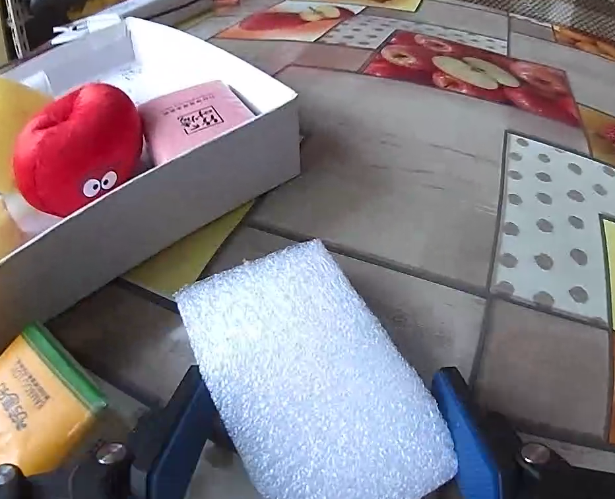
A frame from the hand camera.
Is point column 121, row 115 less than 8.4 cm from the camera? No
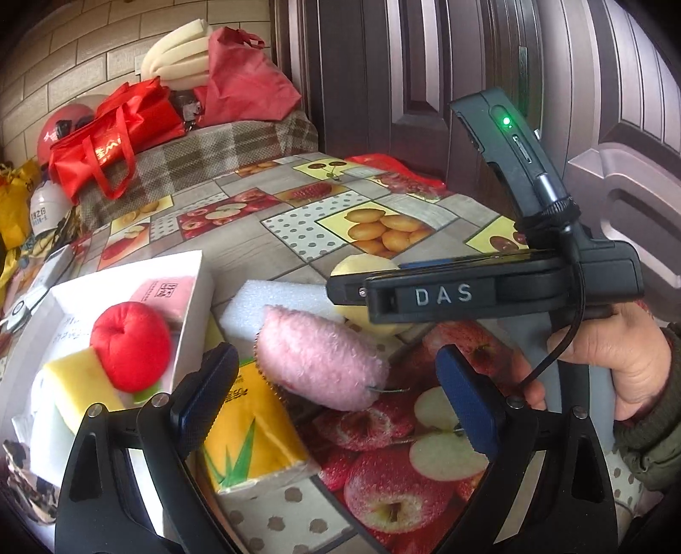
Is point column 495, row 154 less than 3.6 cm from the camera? No
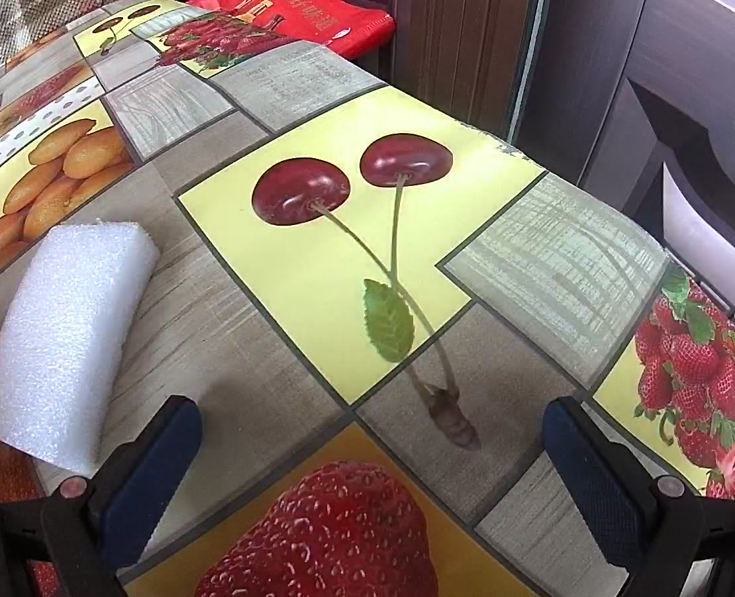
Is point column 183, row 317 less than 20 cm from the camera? Yes
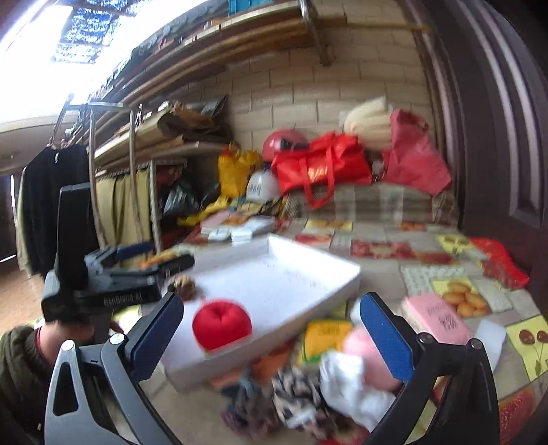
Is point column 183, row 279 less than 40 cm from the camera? Yes
